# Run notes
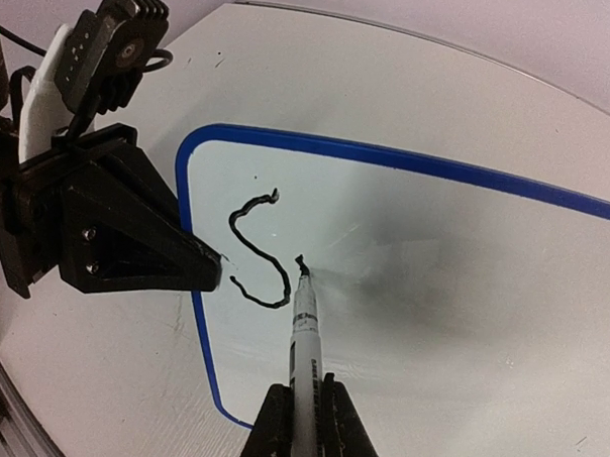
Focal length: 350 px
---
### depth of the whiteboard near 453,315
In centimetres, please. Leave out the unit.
12.7

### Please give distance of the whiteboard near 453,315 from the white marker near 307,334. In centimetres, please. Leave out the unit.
6.1

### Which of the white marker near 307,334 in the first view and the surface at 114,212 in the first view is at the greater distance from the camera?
surface at 114,212 in the first view

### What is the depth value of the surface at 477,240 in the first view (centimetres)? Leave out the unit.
11.0

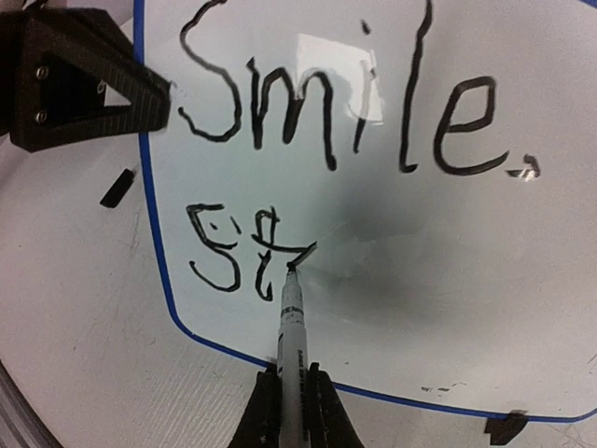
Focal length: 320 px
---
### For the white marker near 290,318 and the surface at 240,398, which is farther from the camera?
surface at 240,398

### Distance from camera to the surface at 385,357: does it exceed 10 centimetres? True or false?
true

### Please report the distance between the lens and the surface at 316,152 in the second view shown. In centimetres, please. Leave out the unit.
11.0

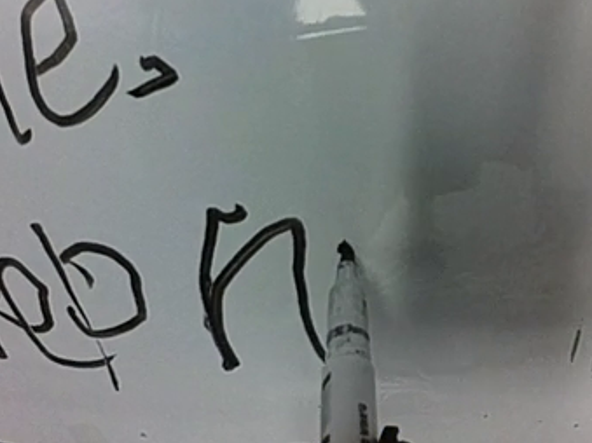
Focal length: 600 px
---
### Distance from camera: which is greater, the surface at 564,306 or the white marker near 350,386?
surface at 564,306

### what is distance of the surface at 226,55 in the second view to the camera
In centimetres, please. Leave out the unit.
10.2

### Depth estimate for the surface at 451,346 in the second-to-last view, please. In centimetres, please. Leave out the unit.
13.3

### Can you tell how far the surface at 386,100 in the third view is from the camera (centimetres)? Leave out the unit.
11.9

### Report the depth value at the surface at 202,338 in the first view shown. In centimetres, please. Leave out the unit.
18.8

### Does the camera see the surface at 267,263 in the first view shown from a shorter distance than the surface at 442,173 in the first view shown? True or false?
false

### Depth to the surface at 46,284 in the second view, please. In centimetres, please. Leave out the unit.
24.2

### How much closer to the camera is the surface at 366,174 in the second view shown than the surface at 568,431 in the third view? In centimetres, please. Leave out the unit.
4.8

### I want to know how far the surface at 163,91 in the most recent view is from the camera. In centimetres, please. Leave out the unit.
12.8

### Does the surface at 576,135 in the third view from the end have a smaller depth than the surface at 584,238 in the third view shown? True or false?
false

